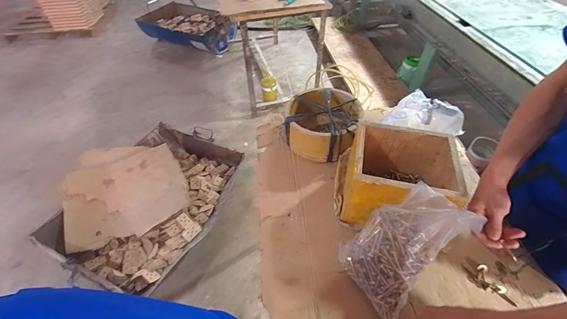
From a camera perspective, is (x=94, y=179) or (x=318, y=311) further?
(x=94, y=179)

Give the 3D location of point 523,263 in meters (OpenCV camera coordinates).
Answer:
(0.527, 0.228, 0.580)

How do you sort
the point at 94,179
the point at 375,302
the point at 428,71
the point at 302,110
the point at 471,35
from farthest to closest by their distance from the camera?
the point at 428,71 → the point at 471,35 → the point at 94,179 → the point at 302,110 → the point at 375,302

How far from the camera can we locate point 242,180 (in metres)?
1.745

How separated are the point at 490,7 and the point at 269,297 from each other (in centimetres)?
267.8

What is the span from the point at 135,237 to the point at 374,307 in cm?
124.6

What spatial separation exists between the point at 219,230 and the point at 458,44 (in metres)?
2.034

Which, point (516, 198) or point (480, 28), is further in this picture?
point (480, 28)

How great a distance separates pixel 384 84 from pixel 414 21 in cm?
56.7

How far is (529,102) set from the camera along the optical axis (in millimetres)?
581

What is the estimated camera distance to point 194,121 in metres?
2.185

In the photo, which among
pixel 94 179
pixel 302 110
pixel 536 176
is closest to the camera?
pixel 536 176

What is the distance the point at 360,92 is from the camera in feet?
7.261

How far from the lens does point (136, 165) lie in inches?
59.83

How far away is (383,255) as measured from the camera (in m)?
0.497

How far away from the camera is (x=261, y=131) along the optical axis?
0.879 meters

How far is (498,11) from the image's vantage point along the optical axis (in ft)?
6.573

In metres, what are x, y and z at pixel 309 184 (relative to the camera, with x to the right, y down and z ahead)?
(0.071, 0.069, 0.730)

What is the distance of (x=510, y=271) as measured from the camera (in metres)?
0.568

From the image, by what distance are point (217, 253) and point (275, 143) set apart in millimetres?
877

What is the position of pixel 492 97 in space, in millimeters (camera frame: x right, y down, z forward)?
(1238, -368, 1568)

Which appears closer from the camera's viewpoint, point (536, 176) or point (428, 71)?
point (536, 176)

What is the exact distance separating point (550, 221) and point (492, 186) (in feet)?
0.372
